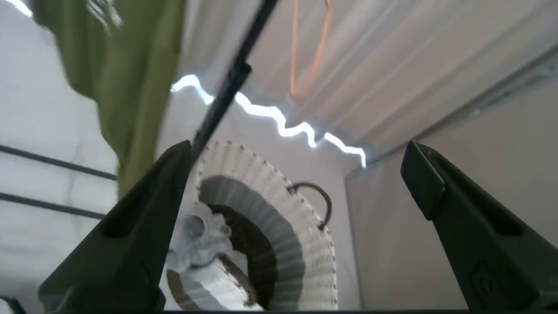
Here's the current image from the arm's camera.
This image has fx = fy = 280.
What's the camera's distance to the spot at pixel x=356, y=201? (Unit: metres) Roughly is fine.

1.48 metres.

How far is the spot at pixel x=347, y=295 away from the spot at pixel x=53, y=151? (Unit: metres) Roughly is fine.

1.28 metres.

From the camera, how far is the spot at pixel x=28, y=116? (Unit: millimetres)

945 millimetres.

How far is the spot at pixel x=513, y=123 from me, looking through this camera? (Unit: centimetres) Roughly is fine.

98 centimetres.

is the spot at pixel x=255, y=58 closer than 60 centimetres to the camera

Nope.

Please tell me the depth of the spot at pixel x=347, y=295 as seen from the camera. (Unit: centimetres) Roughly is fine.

125 centimetres.

